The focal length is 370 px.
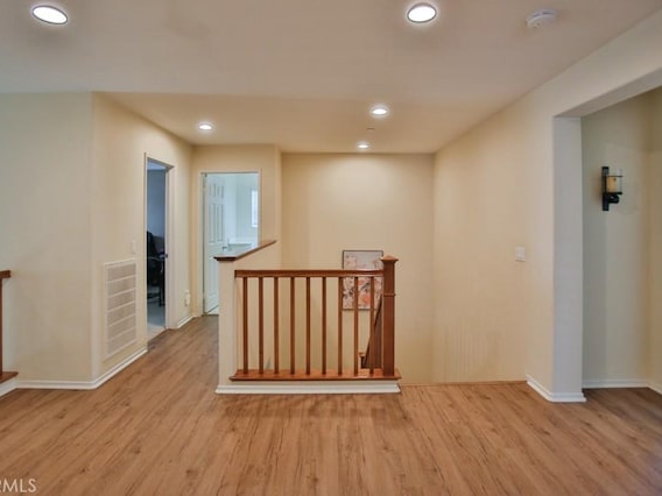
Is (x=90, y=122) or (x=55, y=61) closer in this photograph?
(x=55, y=61)

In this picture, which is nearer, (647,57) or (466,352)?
(647,57)

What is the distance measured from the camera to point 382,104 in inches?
131

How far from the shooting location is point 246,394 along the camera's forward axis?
2833 millimetres

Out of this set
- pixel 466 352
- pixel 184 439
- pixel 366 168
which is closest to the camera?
pixel 184 439

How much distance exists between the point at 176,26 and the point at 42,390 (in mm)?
2934

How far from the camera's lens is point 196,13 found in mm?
1900

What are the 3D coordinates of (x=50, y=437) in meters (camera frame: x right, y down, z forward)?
(-1.76, 1.19, 2.24)

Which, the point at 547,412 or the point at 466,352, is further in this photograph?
the point at 466,352

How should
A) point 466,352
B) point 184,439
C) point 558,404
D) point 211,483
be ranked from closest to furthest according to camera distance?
point 211,483
point 184,439
point 558,404
point 466,352

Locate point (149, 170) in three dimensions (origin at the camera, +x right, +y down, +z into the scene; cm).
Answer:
(-340, -145, 671)

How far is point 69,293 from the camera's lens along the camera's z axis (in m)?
2.93

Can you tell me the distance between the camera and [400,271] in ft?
19.4

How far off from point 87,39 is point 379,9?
5.63ft

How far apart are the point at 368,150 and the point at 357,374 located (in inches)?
142

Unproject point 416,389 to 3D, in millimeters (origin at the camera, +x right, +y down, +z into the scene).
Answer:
(686, 1141, 2968)

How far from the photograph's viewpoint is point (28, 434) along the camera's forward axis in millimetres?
2255

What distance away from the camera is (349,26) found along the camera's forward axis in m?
2.04

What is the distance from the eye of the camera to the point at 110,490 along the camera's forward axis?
180 centimetres

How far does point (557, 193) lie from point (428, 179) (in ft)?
10.3

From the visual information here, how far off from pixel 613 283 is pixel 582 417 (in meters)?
1.13

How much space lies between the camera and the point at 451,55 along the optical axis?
94.4 inches

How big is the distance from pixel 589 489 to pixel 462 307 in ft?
9.48
